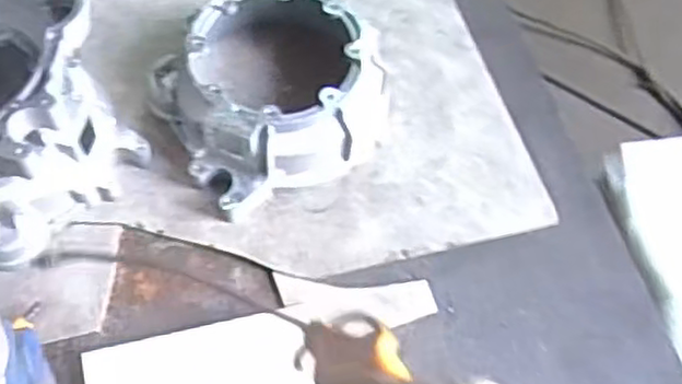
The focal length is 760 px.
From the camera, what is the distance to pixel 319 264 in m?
1.017

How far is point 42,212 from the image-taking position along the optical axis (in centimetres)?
99.4

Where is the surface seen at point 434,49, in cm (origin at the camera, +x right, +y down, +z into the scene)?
(13.6, -21.3, 116.7)

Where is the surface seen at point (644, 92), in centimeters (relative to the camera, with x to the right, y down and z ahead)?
(55.7, -18.8, 151.8)

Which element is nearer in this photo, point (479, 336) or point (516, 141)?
point (479, 336)

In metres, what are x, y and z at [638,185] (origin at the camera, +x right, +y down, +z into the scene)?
(0.511, -0.014, 1.425)

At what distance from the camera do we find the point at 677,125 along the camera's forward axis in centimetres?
148.1

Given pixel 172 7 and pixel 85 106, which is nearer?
pixel 85 106

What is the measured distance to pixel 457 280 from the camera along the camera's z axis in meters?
1.041

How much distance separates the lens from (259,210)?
1031 millimetres

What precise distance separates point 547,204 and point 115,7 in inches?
27.12

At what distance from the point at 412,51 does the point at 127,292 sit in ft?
1.796

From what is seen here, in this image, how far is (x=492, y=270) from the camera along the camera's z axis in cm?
104.4

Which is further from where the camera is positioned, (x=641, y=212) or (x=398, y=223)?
(x=641, y=212)

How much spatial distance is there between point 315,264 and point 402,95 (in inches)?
11.52

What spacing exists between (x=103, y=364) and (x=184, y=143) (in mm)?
322

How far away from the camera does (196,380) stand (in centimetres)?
91.4

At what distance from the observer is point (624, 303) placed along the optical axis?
3.198 feet

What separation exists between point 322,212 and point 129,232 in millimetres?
266

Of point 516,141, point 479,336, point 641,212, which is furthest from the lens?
point 641,212

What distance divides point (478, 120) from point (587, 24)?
73.3 centimetres

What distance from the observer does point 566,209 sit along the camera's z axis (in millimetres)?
1058

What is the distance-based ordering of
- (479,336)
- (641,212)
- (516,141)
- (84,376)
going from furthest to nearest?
(641,212) → (516,141) → (479,336) → (84,376)
